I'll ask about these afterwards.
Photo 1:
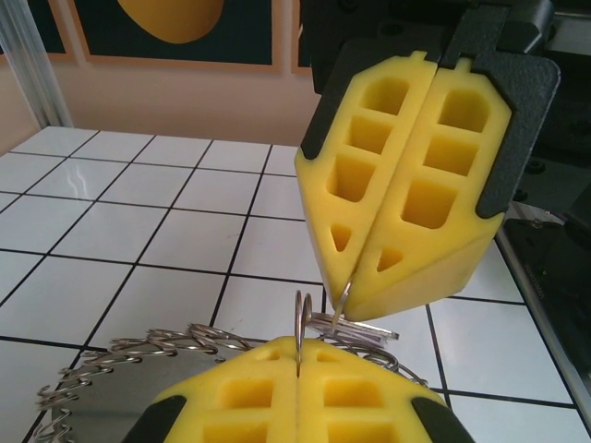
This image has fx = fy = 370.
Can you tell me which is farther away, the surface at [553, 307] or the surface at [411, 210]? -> surface at [553, 307]
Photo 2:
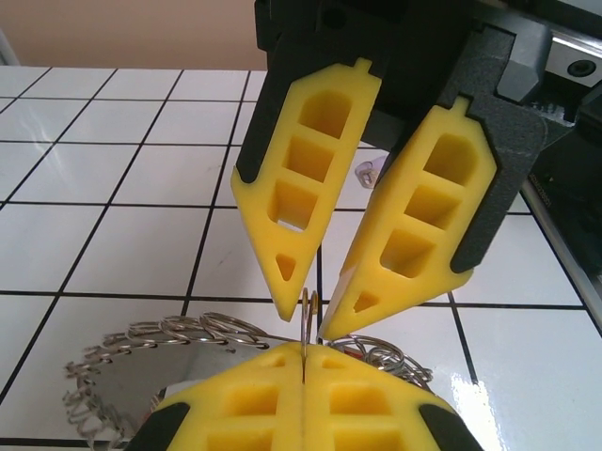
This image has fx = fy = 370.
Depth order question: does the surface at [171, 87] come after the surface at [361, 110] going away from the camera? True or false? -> true
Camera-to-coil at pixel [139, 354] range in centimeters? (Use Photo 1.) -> 30.1
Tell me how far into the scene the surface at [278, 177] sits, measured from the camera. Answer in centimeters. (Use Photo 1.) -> 52.6
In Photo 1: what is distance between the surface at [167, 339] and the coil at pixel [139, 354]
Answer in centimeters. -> 2.5
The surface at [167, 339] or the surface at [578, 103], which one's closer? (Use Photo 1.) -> surface at [578, 103]
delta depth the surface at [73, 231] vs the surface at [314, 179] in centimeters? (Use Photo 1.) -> 32.9
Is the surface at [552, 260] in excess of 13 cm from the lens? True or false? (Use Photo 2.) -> true
